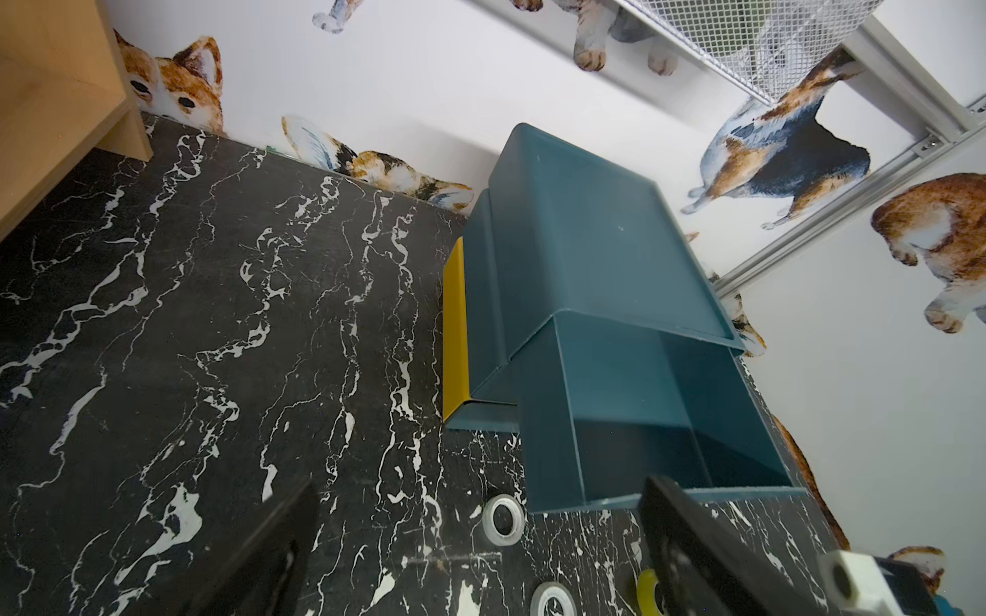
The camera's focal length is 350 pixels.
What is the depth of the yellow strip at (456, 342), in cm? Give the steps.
Real size: about 19.1 cm
Edges: (456, 242), (456, 408)
Size in the image = 408 - 242 = 166 px
Distance = focal length * real size / size in the image = 350 * 19.1 / 166 = 40.3 cm
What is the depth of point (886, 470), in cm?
55.3
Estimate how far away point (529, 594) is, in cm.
32.5
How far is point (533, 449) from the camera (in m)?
0.22
